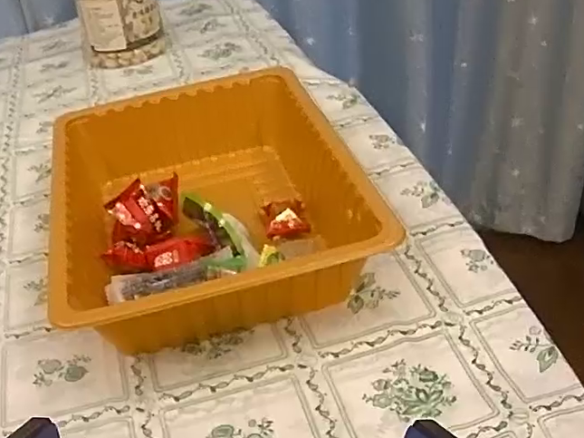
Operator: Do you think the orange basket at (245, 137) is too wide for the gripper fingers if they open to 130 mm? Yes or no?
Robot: yes
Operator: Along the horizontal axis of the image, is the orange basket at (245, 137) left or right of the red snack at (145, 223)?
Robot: right
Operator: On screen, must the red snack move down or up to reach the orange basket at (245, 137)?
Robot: up
